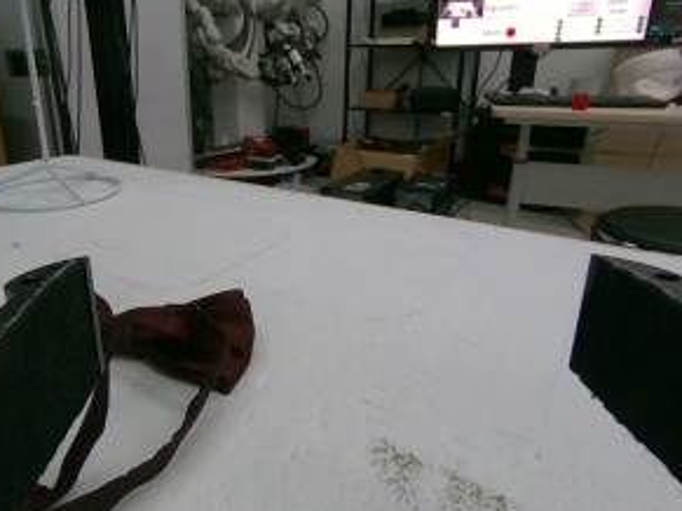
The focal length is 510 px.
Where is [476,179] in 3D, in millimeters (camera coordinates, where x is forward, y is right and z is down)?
(2842, 718, -409)

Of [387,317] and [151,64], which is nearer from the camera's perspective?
[387,317]

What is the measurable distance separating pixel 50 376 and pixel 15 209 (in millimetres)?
452

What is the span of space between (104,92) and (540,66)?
2319mm

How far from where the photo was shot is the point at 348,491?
16.9 centimetres

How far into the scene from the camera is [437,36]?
1674mm

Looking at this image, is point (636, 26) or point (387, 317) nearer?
point (387, 317)

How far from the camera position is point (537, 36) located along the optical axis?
1594mm

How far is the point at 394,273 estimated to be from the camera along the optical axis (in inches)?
13.31

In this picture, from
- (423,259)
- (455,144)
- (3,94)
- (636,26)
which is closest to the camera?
(423,259)

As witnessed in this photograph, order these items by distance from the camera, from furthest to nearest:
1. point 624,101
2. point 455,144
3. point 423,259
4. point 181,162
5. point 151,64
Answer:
1. point 455,144
2. point 181,162
3. point 151,64
4. point 624,101
5. point 423,259

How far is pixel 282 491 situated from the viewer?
0.547 feet

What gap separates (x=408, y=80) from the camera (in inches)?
129.32

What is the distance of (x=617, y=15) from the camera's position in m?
1.524

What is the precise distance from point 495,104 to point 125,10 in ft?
3.490

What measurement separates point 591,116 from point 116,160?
1.247 m

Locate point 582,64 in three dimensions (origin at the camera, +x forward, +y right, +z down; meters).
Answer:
(2.723, 1.206, -0.966)

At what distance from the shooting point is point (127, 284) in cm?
30.6

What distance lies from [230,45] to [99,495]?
3048 millimetres

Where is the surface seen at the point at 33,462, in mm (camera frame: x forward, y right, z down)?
(66, -43, 29)

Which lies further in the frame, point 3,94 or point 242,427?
point 3,94

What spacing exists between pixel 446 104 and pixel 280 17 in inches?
44.70

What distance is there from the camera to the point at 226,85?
10.034 ft
